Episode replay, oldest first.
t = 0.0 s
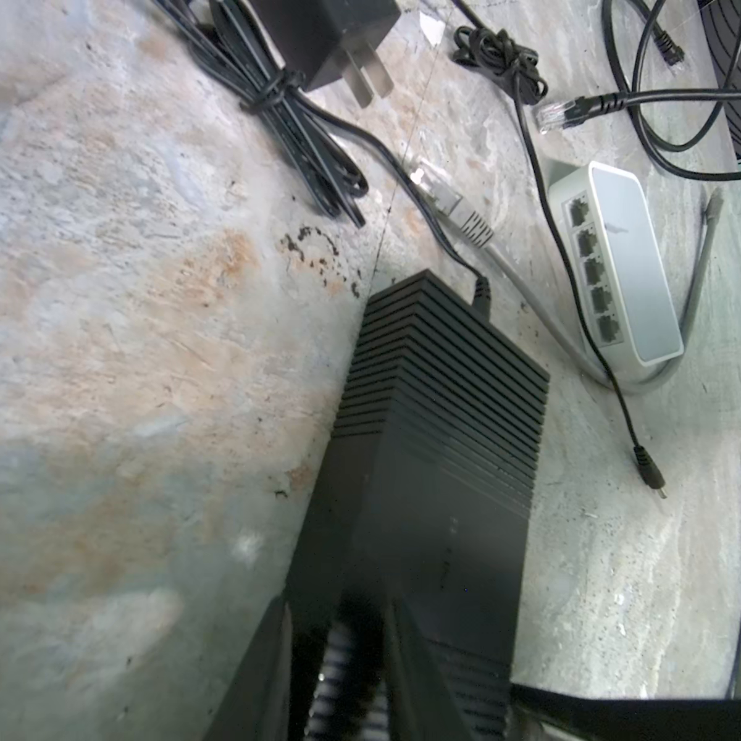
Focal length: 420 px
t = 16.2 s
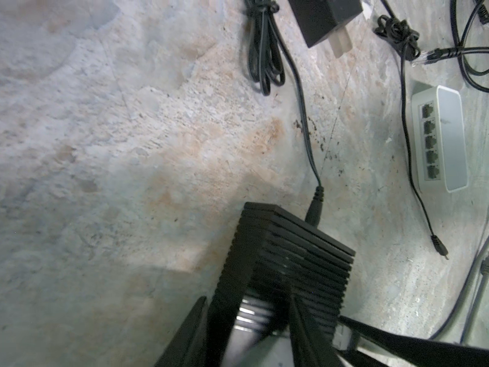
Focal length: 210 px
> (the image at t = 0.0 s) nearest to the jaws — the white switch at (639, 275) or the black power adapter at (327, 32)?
If you compare the white switch at (639, 275) and the black power adapter at (327, 32), the one nearest the gripper jaws is the black power adapter.
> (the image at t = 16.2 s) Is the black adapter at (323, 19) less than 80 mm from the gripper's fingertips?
No.
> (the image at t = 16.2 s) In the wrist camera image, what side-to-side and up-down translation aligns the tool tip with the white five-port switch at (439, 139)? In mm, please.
Depth aside, aligning with the white five-port switch at (439, 139) needs a move of 197 mm right and 36 mm up.
